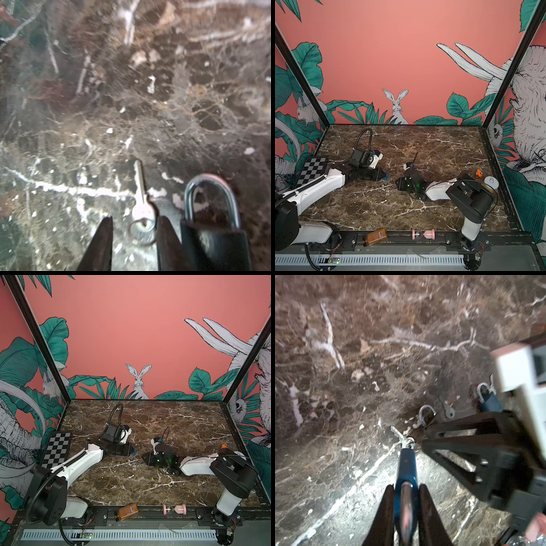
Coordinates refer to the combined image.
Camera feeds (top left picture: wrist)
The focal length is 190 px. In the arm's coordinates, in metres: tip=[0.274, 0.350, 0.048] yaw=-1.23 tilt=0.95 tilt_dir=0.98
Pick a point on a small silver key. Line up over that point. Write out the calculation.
Small silver key: at (141, 207)
Where the gripper would land: (162, 215)
Offset right in the picture ≈ -0.016 m
Offset up in the picture ≈ 0.003 m
Picture right, in the arm's axes = (cos(yaw), sin(yaw)) = (cos(-1.23), sin(-1.23)) = (0.334, -0.942)
Picture up, in the arm's axes = (-sin(yaw), cos(yaw)) = (0.942, 0.334)
Move = offset right × picture right + offset up × picture up = -0.016 × (0.334, -0.942) + 0.003 × (0.942, 0.334) = (-0.003, 0.016) m
New position = tip + move = (0.274, 0.350) + (-0.003, 0.016) = (0.271, 0.366) m
Length of the move = √((-0.003)² + 0.016²) = 0.016 m
Lined up to begin with (within 0.02 m)? 0.016 < 0.02, so yes
